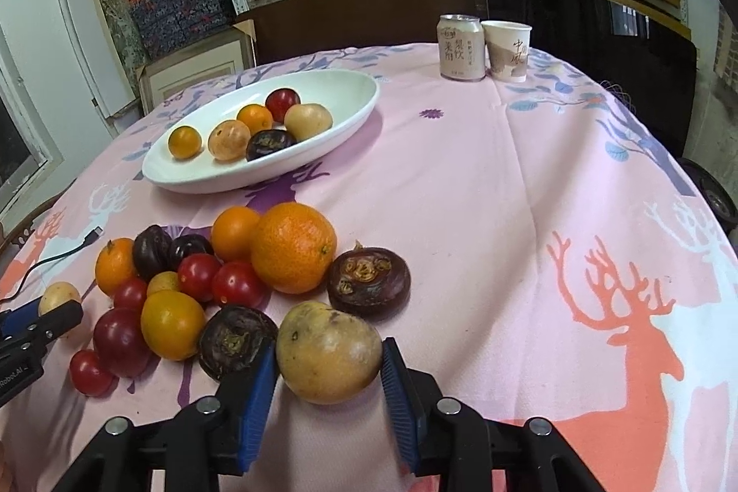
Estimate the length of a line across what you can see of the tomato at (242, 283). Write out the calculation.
True size ~ 2.9 cm
Endpoints: (212, 281), (266, 286)
Size in the image = sqrt((266 - 212)**2 + (286 - 281)**2) = 54 px
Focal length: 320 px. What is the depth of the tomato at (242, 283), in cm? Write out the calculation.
Depth = focal length * true size / size in the image = 320 * 2.9 / 54 = 17.2 cm
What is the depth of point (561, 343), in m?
0.121
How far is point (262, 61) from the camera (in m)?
1.026
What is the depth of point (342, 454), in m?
0.115
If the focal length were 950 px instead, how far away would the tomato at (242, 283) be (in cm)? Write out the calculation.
Depth = focal length * true size / size in the image = 950 * 2.9 / 54 = 51.0 cm
